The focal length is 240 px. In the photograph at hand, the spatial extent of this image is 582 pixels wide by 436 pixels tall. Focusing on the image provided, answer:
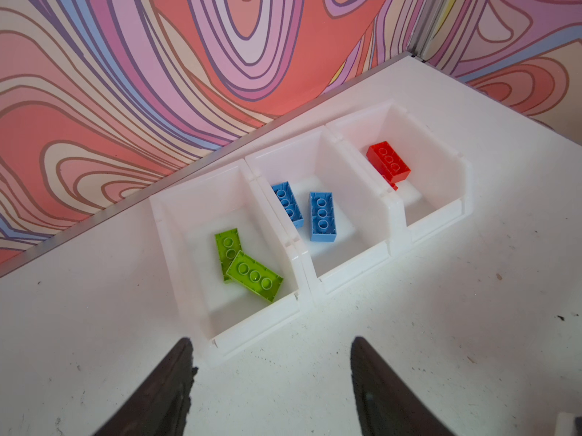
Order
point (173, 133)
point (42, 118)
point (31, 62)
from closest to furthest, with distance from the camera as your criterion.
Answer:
point (31, 62) < point (42, 118) < point (173, 133)

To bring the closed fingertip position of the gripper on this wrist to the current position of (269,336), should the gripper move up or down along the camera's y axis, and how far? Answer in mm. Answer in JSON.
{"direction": "down", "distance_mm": 77}

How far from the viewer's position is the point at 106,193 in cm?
36.0

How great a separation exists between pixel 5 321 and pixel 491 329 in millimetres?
574

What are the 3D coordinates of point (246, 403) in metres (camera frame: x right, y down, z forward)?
(-0.047, 0.177, 0.249)

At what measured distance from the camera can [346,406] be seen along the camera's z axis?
10.02 inches

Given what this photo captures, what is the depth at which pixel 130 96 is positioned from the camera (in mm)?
304

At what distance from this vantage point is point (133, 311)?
0.285m

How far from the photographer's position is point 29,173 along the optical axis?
0.281 m

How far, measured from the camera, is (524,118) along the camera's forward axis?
48.5 centimetres

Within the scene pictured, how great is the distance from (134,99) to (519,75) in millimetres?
719

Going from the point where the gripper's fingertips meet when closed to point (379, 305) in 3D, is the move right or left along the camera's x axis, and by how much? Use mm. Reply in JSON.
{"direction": "right", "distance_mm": 114}

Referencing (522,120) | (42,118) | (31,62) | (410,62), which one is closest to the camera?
(31,62)

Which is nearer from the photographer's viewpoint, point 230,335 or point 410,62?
point 230,335

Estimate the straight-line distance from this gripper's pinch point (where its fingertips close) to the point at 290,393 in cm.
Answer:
20.2

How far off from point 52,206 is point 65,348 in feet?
0.607

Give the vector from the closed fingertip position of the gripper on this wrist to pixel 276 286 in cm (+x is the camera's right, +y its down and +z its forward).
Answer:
(-1.0, 2.7, 20.1)

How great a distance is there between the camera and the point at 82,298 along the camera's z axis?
0.948 ft

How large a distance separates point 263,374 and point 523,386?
26.7 cm

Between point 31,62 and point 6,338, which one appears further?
point 6,338

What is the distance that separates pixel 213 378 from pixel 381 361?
0.788ft

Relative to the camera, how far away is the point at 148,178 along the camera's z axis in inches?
15.40

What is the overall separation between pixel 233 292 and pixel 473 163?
426 millimetres

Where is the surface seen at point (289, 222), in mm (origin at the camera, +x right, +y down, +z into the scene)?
(-3, 5, 262)

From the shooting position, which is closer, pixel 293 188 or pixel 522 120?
pixel 293 188

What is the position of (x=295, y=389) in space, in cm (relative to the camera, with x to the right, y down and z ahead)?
(0.4, 16.7, 25.8)

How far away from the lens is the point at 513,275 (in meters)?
0.332
